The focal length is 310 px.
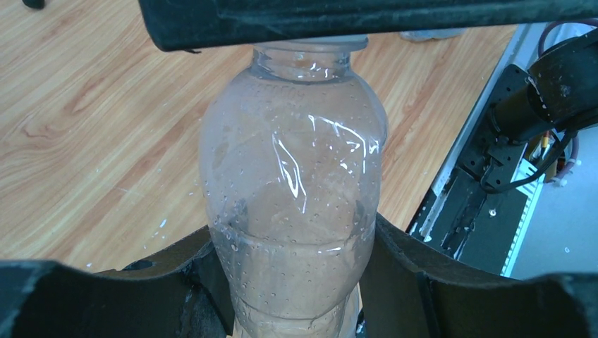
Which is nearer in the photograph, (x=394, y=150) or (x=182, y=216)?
(x=182, y=216)

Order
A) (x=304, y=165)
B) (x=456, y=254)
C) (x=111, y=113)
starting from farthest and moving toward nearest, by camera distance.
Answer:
(x=456, y=254)
(x=111, y=113)
(x=304, y=165)

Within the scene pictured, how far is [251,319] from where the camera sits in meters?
0.092

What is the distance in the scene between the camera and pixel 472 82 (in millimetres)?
431

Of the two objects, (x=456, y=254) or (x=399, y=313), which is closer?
(x=399, y=313)

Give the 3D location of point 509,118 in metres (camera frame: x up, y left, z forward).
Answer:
(0.067, -0.258, 0.380)

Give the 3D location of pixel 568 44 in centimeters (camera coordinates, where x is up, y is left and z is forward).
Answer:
(12.4, -25.7, 29.4)

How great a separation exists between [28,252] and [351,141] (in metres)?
0.329

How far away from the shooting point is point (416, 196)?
0.360 metres

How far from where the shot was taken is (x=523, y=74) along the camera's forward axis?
44.7 centimetres

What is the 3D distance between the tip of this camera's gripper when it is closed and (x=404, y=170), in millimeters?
250

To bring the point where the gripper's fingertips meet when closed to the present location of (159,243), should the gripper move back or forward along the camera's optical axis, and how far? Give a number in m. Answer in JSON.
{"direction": "forward", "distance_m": 0.140}

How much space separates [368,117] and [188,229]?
0.267m

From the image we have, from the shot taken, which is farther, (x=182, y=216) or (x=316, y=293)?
(x=182, y=216)

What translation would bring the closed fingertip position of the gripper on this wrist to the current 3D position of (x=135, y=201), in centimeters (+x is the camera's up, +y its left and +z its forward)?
(-1.1, 16.3, 14.6)

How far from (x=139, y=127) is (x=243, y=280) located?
11.34 inches

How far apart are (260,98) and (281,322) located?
62 millimetres

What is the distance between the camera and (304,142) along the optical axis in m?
0.071

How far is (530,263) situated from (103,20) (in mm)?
576

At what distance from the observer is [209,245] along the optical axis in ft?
0.300

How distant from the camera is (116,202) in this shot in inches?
11.48

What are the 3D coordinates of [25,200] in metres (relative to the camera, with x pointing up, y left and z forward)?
(-0.026, 0.256, 0.276)

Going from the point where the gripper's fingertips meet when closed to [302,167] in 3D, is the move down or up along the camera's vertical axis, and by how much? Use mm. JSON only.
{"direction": "up", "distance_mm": 18}

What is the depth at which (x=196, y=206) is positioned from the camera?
0.306 metres

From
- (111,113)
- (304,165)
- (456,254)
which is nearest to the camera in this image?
(304,165)

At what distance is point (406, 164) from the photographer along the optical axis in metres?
0.369

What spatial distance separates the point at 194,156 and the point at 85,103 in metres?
0.123
